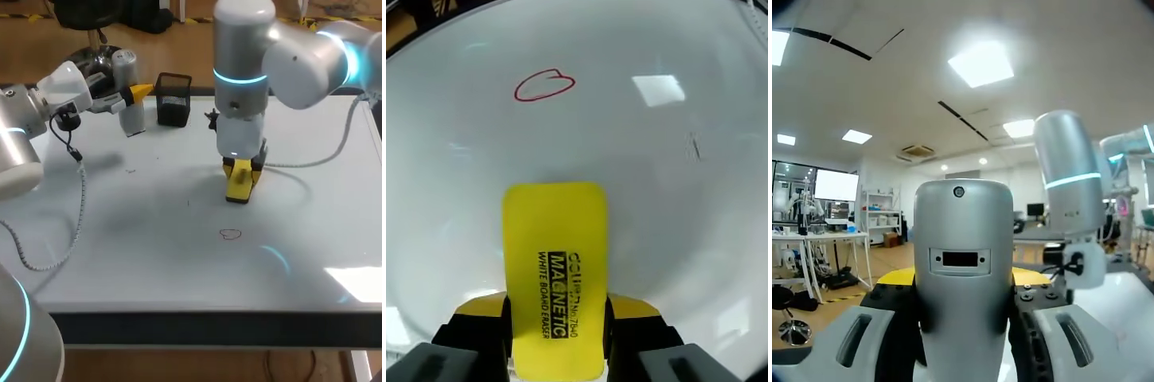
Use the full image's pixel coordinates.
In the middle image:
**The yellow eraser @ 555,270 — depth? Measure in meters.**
~0.087m.

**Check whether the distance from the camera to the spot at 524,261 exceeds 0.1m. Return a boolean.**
False

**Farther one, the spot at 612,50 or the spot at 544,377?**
The spot at 612,50.

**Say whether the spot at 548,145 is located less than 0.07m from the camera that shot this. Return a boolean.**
False

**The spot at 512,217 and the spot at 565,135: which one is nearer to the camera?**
The spot at 512,217.

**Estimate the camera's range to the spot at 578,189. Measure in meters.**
~0.093m.

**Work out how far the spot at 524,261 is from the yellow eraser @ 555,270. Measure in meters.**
~0.014m.

